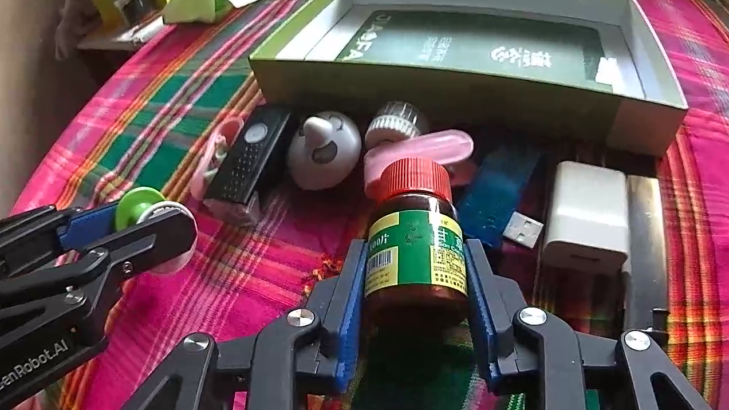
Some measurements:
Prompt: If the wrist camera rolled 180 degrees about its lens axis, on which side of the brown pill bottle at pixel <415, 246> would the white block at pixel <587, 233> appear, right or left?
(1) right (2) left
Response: (2) left

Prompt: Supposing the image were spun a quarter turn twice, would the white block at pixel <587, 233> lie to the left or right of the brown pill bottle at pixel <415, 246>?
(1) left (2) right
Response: (1) left

